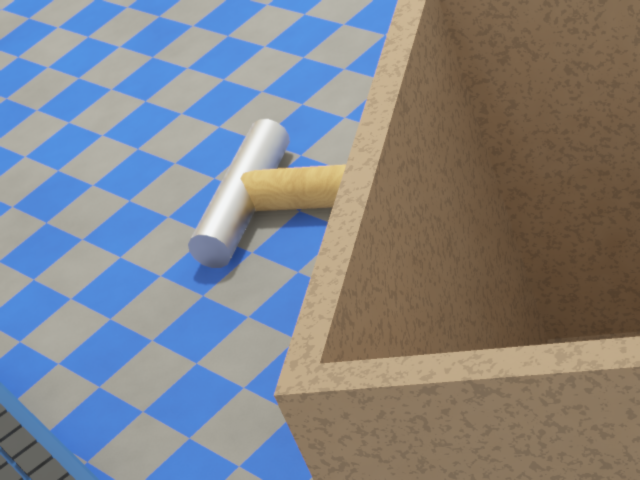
In this picture, how far from the camera is point x=566, y=184, in meters? Leave out the unit.
Answer:
0.770
how far away is point x=542, y=336 from the camera in this shot
(in meters) Leave out the unit.
Answer:
0.827
Is point x=315, y=475 or point x=246, y=95 the nearer one?
Answer:
point x=315, y=475
Estimate the extra distance from the camera to point x=533, y=340 compared with point x=303, y=407. (in meters) Leave out the unit.
Answer:
0.273
How far back from the lens is point x=370, y=191, in meters? Leave out the unit.
Answer:
0.606
